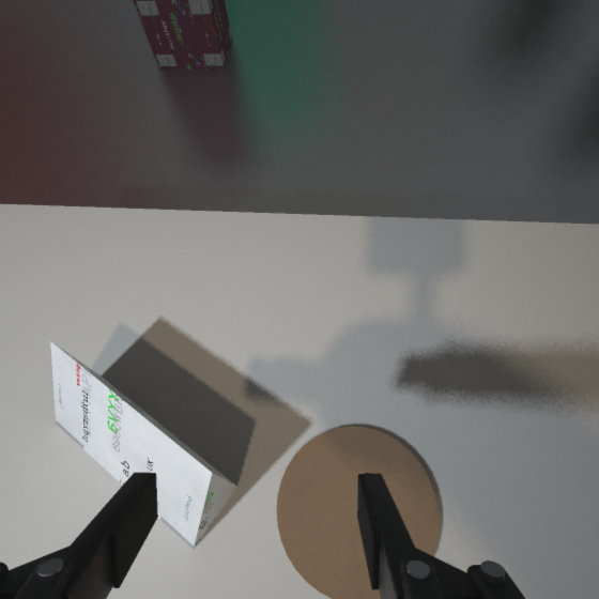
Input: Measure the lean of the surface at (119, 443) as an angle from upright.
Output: 34 degrees
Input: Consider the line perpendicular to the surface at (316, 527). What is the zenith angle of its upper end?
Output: 0 degrees
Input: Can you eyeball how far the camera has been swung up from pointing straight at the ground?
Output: 30 degrees
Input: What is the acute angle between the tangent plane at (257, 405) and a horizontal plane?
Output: 0 degrees
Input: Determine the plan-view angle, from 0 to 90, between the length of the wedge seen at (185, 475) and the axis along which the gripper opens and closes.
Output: 35 degrees
